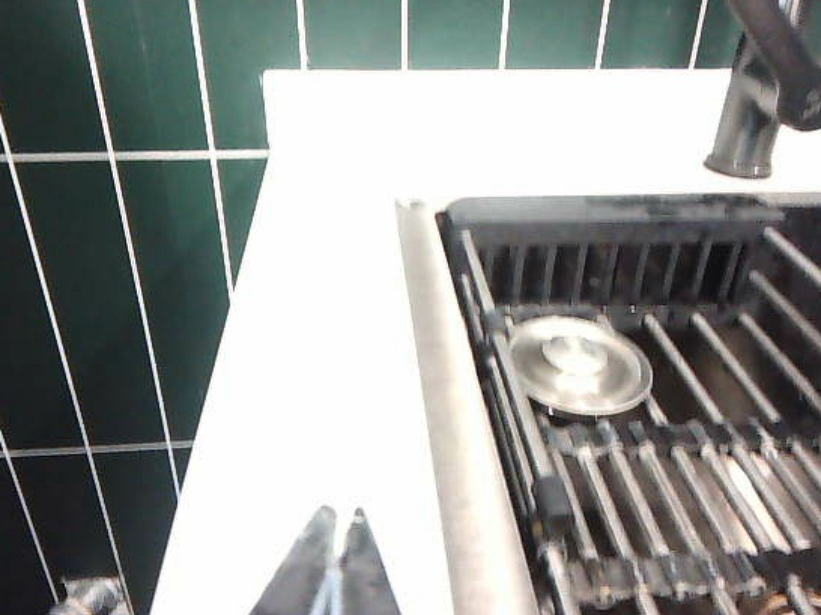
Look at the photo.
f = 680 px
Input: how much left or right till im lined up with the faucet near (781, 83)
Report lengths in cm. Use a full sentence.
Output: I need to move sideways to line up with the faucet near (781, 83), and the move is 23.1 centimeters right.
